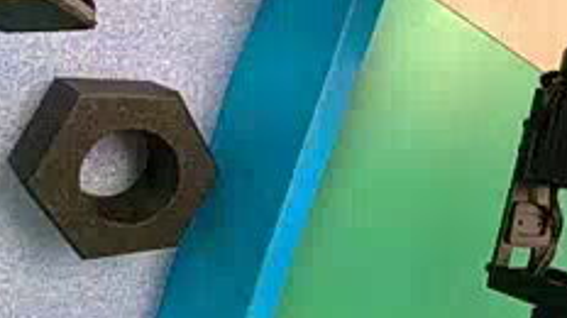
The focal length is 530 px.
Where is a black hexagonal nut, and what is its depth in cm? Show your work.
Position in the image: (128, 223)
Edges: (34, 117), (194, 213)
Size in the image = sqrt((194 - 34)^2 + (213 - 117)^2) = 187 px
Physical size ≈ 9.6 cm
Distance from the camera = focal length * physical size / size in the image = 530 * 9.6 / 187 = 27.2 cm
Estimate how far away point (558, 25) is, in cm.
188.9
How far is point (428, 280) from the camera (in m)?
0.546
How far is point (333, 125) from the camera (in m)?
0.281
